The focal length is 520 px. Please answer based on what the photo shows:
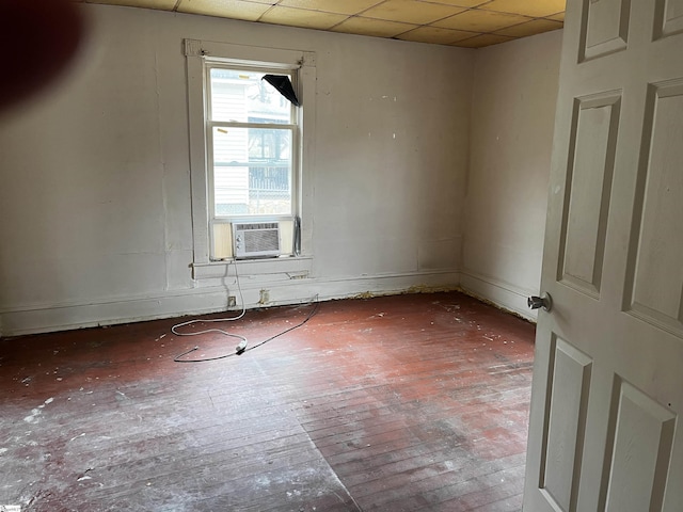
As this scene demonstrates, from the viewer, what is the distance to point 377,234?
5.23 metres

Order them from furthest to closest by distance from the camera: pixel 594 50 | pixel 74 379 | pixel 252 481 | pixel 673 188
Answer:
pixel 74 379
pixel 252 481
pixel 594 50
pixel 673 188

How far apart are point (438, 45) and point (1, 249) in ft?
14.0

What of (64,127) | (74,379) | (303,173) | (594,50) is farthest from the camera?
(303,173)

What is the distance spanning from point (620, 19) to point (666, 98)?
1.02ft

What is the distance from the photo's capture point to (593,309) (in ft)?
5.10

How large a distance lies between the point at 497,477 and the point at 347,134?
3384mm

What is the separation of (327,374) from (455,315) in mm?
1781

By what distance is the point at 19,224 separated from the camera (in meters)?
3.93

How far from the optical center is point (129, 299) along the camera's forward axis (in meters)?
4.34

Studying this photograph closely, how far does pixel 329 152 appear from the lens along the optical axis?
15.9ft

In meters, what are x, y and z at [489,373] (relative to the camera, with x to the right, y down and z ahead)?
(1.01, 0.81, 3.53)

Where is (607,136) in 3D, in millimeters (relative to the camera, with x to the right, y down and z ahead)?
(772, -348, 1494)

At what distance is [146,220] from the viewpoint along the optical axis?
4293 millimetres

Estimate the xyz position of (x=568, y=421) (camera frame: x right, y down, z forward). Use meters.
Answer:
(0.75, 0.55, 1.70)

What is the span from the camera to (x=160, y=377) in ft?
11.1

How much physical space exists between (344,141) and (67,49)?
2.36m

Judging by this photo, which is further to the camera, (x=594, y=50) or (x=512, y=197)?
(x=512, y=197)

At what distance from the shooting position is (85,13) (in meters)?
3.85

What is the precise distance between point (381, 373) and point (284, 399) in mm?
725

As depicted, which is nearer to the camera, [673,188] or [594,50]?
[673,188]

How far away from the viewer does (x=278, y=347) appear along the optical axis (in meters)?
3.93

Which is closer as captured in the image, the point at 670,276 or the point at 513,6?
the point at 670,276
